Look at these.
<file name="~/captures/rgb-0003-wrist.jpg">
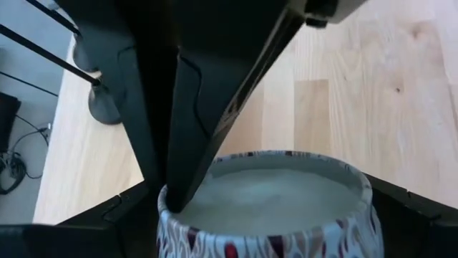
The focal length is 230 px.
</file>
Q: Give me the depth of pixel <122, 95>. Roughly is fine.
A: Approximately 65 mm.
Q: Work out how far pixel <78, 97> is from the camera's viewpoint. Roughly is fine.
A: Approximately 270 mm.
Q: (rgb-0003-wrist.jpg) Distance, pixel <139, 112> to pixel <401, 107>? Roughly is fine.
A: Approximately 339 mm.
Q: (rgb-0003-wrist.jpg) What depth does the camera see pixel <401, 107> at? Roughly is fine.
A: Approximately 297 mm.
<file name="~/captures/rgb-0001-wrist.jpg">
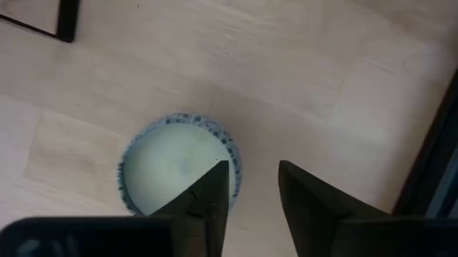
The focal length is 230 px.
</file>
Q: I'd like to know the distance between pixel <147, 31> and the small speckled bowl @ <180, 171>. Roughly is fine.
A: Approximately 87 mm.
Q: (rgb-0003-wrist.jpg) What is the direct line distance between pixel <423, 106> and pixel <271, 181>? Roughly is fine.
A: Approximately 297 mm.
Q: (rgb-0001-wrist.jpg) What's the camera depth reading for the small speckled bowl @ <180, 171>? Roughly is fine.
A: Approximately 117 mm.
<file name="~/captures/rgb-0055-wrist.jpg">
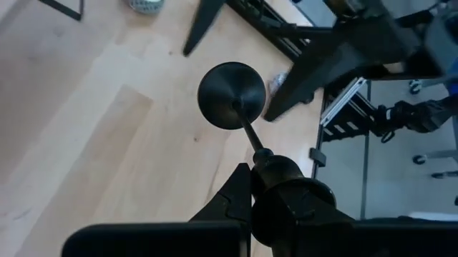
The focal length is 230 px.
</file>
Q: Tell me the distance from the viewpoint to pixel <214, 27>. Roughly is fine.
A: Approximately 456 mm.
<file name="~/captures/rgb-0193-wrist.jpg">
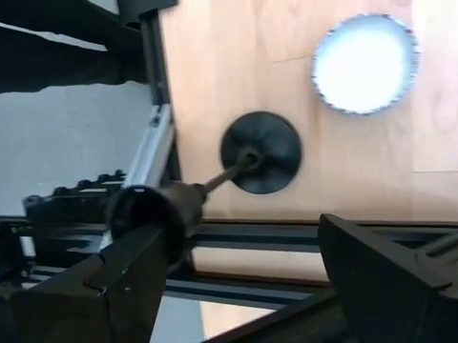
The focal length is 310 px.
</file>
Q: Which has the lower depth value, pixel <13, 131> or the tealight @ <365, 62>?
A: The tealight @ <365, 62>.
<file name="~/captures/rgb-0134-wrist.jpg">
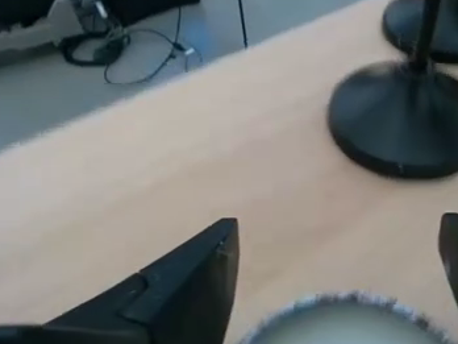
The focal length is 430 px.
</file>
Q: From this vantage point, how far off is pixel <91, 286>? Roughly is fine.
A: Approximately 146 mm.
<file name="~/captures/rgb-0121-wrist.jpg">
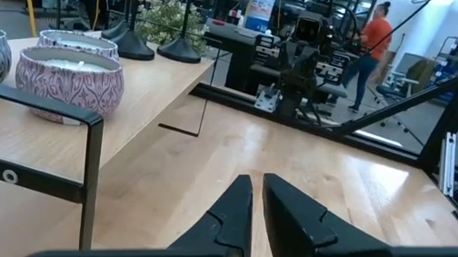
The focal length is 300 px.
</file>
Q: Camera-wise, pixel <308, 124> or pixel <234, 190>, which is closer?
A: Pixel <234, 190>.
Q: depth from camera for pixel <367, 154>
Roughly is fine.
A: Approximately 710 mm.
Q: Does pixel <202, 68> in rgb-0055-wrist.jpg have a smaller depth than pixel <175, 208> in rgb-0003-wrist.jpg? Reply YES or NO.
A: NO.
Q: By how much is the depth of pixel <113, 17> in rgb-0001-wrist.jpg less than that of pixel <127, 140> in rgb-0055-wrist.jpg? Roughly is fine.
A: 184 mm.
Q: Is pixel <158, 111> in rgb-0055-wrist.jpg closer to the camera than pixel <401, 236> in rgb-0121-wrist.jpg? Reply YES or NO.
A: YES.
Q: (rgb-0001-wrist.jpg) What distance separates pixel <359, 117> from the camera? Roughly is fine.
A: Approximately 142 mm.
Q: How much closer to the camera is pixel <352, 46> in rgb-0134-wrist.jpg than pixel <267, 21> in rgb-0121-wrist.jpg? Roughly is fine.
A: 1032 mm.
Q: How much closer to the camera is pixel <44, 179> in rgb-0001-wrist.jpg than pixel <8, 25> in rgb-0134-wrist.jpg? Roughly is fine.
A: 1919 mm.
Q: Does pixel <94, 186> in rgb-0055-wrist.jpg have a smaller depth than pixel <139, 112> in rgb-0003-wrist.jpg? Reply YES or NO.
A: NO.
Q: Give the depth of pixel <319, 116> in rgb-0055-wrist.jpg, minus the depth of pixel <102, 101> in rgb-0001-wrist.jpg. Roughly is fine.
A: 445 mm.
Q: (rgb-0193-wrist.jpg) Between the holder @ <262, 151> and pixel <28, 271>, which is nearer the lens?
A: The holder @ <262, 151>.
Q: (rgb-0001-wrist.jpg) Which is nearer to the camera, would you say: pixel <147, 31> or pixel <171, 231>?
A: Pixel <171, 231>.
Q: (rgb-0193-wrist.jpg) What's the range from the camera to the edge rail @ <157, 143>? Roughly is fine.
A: Approximately 266 mm.
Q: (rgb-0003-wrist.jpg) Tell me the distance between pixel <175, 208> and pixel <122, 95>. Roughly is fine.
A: Approximately 42 mm.
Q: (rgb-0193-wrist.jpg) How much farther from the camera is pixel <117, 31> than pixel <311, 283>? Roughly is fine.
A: Approximately 655 mm.
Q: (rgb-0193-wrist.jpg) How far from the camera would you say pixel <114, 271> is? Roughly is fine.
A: Approximately 64 mm.
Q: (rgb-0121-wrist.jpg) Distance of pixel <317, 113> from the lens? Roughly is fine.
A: Approximately 763 mm.
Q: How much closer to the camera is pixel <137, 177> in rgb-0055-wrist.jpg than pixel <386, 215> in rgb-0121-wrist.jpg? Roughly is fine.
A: 155 mm.
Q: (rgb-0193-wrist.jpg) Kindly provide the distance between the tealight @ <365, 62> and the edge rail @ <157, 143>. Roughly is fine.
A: Approximately 169 mm.
